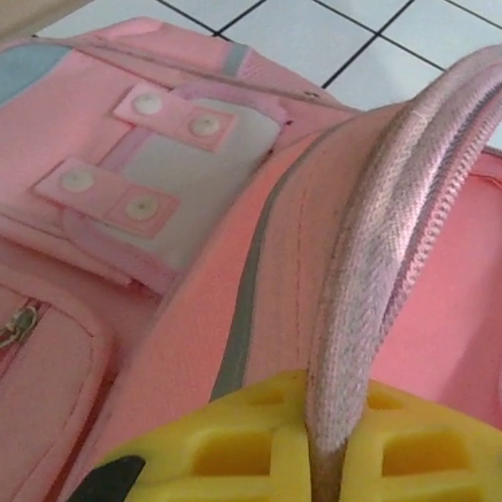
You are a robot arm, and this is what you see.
Prompt: Which side edge, left or right, would the pink buckle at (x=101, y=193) leave the frame through if it took the longest horizontal path out?
Response: right

Prompt: Should a person facing the camera turn left to look at the pink buckle?
Response: no

Prompt: If this photo were mirrored left to right, would the part of the backpack at (x=140, y=223) end up on the left half?
Response: no

